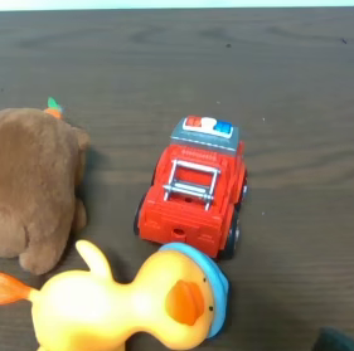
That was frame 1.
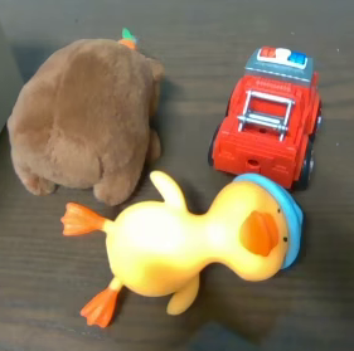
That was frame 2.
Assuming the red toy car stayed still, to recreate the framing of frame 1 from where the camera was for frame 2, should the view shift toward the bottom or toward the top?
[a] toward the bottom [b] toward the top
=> b
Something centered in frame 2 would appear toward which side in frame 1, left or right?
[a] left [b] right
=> a
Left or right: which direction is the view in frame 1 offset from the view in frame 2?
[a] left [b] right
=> b
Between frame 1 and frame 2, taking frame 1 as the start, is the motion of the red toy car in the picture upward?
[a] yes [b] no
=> a
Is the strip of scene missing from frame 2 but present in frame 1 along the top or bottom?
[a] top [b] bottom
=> a
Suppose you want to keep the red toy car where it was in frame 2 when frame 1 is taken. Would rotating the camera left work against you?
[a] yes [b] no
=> b
